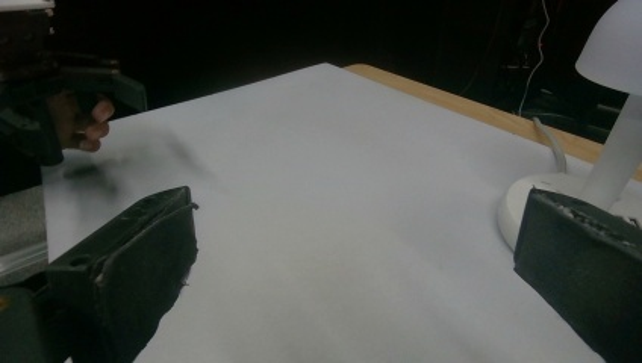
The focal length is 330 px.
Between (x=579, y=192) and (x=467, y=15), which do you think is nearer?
(x=579, y=192)

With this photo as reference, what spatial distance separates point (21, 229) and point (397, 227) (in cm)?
148.5

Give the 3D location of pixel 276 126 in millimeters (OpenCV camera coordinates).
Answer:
(-63, -78, 467)

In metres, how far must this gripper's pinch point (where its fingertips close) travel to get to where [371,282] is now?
0.162

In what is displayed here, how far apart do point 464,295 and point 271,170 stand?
0.770ft

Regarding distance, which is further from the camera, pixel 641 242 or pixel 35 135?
pixel 35 135

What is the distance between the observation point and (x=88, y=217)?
327mm

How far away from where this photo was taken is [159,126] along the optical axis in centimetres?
47.9

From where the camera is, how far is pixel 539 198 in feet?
0.257

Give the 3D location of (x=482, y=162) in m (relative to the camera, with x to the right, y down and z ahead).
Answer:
(0.186, -0.021, 0.377)

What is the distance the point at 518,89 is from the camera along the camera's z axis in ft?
5.578

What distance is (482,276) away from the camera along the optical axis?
25.4cm

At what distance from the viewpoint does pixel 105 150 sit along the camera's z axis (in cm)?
42.9

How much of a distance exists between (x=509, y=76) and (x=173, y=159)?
70.24 inches

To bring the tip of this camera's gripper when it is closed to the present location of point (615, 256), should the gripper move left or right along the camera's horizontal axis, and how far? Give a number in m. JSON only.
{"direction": "right", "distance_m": 0.047}

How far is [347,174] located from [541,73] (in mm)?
1752

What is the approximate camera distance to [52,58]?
12.03 inches

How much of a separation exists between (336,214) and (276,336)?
0.129m

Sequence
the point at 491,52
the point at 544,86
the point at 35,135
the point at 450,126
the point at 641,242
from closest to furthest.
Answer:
the point at 641,242 → the point at 35,135 → the point at 450,126 → the point at 491,52 → the point at 544,86

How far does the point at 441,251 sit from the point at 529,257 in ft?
0.667

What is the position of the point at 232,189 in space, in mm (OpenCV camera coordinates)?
(-95, 9, 354)

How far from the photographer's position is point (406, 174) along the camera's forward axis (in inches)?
14.31

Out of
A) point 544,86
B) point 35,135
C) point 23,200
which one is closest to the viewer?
point 35,135

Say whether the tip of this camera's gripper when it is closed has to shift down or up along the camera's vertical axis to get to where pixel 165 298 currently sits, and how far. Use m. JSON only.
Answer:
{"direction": "down", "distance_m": 0.020}

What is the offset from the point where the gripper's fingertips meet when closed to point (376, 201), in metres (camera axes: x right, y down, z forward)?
(0.047, 0.014, 0.216)

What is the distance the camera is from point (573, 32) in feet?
4.973

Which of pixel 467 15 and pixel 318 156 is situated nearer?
pixel 318 156
